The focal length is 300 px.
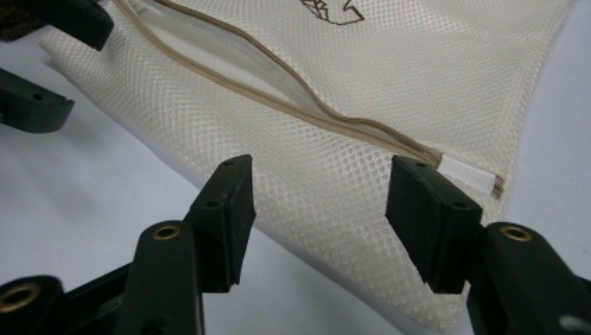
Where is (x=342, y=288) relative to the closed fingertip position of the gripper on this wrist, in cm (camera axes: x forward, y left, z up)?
(1.7, -1.1, -4.5)

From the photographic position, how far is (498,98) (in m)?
0.188

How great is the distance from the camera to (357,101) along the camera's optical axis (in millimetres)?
185

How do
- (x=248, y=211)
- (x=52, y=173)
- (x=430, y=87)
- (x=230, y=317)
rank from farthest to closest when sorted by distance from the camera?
1. (x=430, y=87)
2. (x=52, y=173)
3. (x=230, y=317)
4. (x=248, y=211)

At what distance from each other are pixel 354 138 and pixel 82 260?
14.2cm

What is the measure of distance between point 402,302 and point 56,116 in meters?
0.151

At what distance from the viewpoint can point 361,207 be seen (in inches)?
5.17

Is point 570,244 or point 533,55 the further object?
point 533,55

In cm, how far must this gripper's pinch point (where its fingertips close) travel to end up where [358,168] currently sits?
4.4

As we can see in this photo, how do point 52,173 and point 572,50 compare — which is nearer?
point 52,173

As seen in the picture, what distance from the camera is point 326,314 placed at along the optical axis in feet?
0.404

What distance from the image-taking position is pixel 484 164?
0.518 ft

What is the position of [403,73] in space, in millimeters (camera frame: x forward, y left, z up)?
(202, -72, 63)

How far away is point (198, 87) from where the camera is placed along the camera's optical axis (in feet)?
0.604

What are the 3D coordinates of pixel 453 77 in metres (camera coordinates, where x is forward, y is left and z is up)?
(0.200, -0.105, 0.060)

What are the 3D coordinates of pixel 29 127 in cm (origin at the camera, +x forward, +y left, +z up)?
(12.2, 10.8, 1.6)

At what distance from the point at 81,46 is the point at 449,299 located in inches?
9.83

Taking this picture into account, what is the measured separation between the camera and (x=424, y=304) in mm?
100

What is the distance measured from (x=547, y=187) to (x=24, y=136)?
0.290 m

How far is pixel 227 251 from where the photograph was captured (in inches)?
2.79

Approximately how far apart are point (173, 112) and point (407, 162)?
13.0 centimetres

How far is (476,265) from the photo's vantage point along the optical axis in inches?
2.80

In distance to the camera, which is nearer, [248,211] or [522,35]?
[248,211]

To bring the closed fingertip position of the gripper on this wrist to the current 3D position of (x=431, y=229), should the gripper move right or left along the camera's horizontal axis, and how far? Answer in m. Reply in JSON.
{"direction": "right", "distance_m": 0.026}

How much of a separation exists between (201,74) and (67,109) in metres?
0.084

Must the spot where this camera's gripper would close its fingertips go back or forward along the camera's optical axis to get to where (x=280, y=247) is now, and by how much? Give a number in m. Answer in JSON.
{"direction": "forward", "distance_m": 0.026}

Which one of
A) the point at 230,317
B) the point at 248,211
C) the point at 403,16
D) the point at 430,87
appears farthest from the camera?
the point at 403,16
